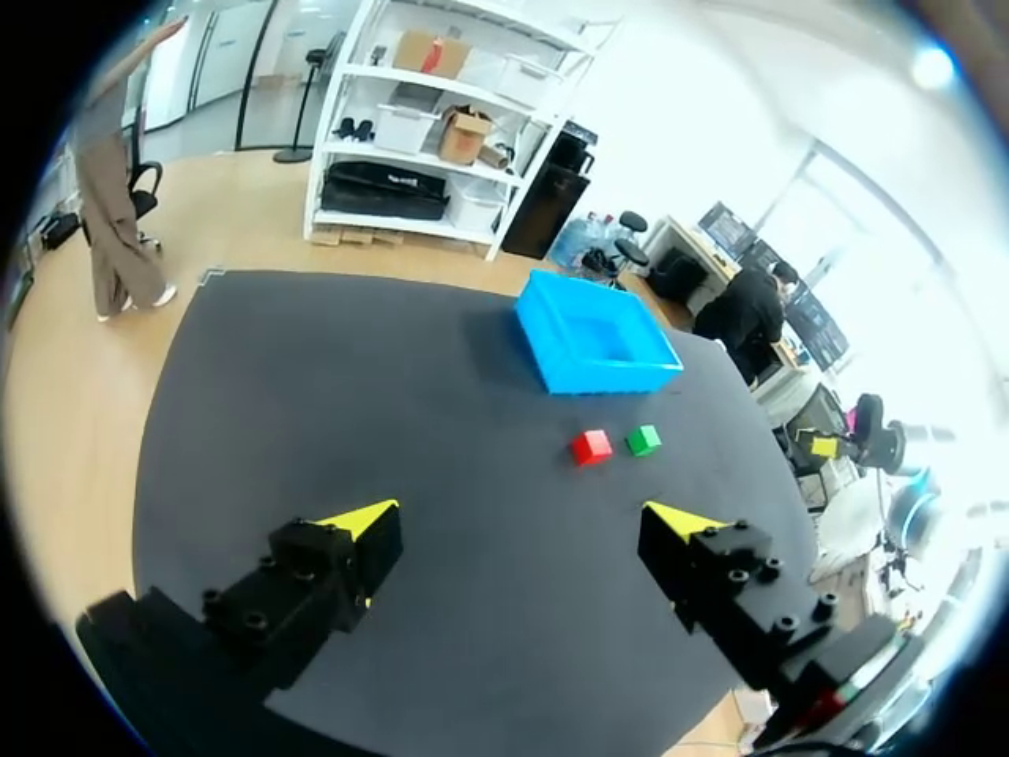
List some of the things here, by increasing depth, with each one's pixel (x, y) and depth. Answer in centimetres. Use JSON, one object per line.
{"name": "red cube", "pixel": [590, 447], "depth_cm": 35.3}
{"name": "green cube", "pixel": [645, 440], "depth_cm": 39.9}
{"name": "blue plastic bin", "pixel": [585, 336], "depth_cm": 51.7}
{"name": "white plastic box", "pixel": [404, 130], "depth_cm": 107.7}
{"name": "white metal shelf", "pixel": [371, 152], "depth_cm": 111.1}
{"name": "brown cardboard box", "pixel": [465, 131], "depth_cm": 117.8}
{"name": "black case", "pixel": [355, 186], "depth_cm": 130.3}
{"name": "white plastic box", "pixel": [473, 204], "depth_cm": 159.7}
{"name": "white metal shelf", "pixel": [443, 227], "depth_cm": 166.0}
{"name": "black office chair", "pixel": [599, 267], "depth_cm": 199.1}
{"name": "water bottle", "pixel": [566, 249], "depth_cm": 219.0}
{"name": "computer monitor", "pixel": [727, 231], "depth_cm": 234.5}

